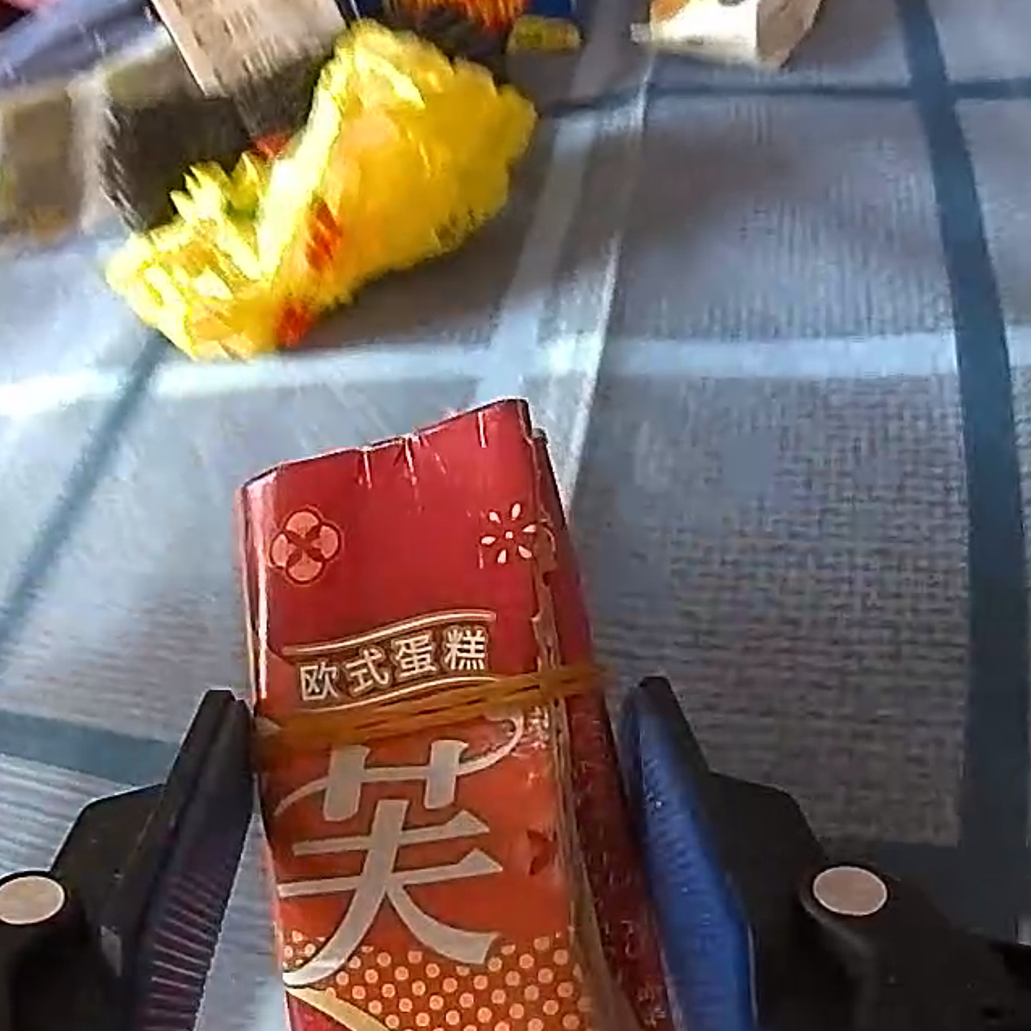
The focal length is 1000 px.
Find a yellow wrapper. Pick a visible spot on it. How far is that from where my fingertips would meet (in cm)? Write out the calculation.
Where the fingertips would meet: pixel (432, 735), depth ≈ 12.9 cm
Yellow wrapper: pixel (398, 168), depth ≈ 21.8 cm
Ahead = object depth − fingertip depth = 21.8 − 12.9 = 8.9 cm
Right of the fingertips ≈ -0.7 cm
Down from the fingertips ≈ -10.2 cm
Distance = √(ahead² + right² + down²) = √(8.9² + (-0.7)² + (-10.2)²) = 13.6 cm
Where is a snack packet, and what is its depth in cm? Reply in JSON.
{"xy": [747, 0], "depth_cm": 24.9}
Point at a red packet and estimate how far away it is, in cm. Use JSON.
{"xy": [469, 963], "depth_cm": 9.3}
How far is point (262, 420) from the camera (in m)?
0.234
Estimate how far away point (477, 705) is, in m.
0.108
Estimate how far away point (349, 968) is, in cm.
9.7
